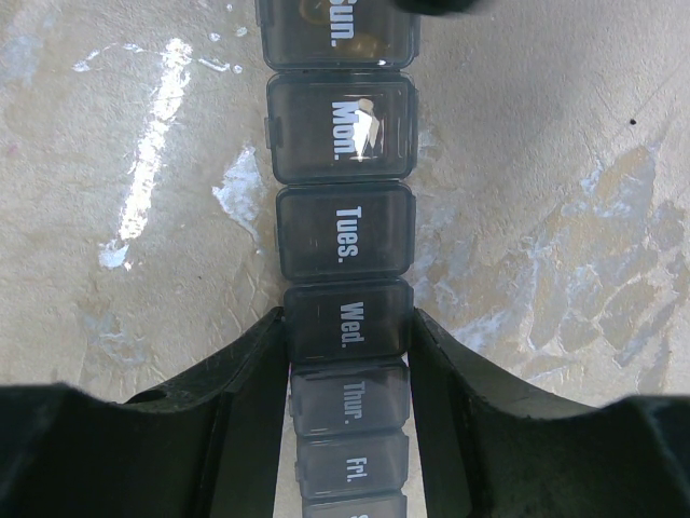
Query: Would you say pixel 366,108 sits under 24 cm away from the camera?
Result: yes
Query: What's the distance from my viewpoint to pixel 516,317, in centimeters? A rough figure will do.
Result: 16 cm
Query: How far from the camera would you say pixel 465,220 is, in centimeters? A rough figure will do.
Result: 15 cm
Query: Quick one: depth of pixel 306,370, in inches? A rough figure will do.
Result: 5 in
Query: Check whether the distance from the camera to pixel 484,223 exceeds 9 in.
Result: no
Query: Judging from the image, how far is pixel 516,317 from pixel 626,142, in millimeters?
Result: 73 mm
